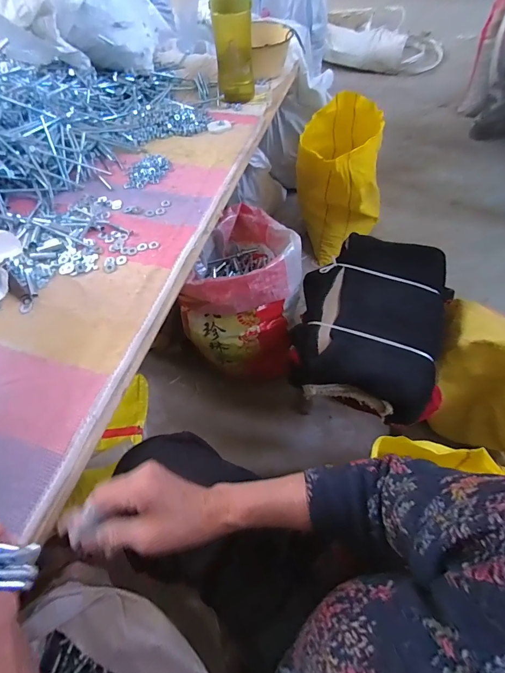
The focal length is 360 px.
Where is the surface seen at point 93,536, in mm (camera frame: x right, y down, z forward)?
(-143, 176, 343)

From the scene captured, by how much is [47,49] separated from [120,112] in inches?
9.05

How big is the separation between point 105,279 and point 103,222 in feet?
0.463

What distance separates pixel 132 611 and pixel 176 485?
222 millimetres

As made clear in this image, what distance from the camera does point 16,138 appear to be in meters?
0.681

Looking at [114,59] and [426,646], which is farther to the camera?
[114,59]

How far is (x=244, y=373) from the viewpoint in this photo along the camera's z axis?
3.294 ft

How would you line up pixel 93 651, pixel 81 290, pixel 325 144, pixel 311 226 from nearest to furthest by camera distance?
pixel 93 651 < pixel 81 290 < pixel 325 144 < pixel 311 226

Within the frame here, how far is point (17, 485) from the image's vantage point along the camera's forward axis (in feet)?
1.449

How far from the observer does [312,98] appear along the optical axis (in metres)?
1.043

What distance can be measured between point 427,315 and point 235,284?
407 mm

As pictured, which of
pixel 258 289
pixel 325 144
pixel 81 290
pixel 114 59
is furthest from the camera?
pixel 325 144

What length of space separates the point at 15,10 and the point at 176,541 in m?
1.149

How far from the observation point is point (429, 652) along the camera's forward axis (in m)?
0.219

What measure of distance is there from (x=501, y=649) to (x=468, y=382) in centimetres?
74.7

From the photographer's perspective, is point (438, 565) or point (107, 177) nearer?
point (438, 565)

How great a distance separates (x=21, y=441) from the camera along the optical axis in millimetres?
467

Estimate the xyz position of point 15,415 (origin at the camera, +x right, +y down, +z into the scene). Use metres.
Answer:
(-0.314, 0.100, 0.486)

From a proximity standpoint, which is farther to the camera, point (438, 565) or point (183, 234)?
point (183, 234)

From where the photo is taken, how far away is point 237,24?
0.754 metres

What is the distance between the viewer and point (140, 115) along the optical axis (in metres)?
0.822

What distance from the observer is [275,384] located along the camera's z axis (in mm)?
992

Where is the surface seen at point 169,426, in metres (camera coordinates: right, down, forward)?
(-0.227, 0.235, 1.004)
